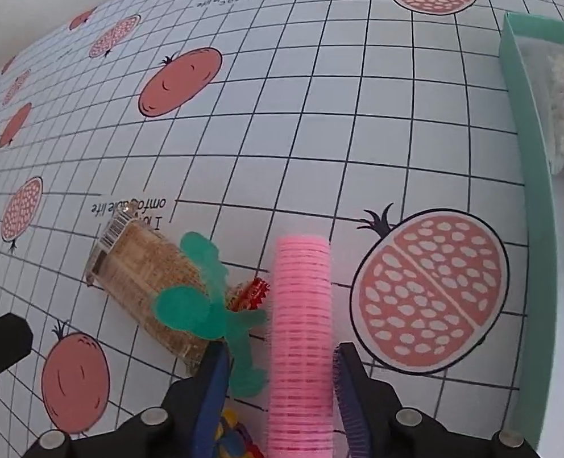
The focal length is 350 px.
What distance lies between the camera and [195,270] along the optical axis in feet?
0.463

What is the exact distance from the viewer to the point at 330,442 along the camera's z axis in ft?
0.336

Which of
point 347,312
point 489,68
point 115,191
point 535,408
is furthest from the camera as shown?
point 115,191

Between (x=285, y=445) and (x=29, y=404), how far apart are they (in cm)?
19.9

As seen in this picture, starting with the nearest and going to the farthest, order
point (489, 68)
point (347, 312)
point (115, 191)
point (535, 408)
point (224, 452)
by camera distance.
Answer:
1. point (535, 408)
2. point (224, 452)
3. point (347, 312)
4. point (489, 68)
5. point (115, 191)

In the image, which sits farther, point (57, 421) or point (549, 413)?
point (57, 421)

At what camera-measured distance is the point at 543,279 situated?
10.0 centimetres

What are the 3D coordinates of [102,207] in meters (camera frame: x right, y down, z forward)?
(-0.118, -0.016, 0.209)

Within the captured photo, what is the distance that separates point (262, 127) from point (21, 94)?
1.458ft

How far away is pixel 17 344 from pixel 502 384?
0.189 m

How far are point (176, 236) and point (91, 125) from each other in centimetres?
15.8

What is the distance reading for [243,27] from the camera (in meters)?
0.235

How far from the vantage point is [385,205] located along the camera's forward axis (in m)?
0.149

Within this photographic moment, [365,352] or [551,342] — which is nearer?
[551,342]

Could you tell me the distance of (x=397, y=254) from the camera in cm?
13.9

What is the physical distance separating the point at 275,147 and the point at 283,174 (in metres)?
0.018

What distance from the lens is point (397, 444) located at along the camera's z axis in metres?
0.067

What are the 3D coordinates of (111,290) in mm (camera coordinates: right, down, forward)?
(-81, 28, 151)

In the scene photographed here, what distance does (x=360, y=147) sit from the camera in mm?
164

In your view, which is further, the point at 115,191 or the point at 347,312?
the point at 115,191

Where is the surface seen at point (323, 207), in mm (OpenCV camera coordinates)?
(19, -10, 158)

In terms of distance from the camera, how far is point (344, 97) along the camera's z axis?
179 millimetres

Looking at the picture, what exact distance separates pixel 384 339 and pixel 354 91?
0.129 metres
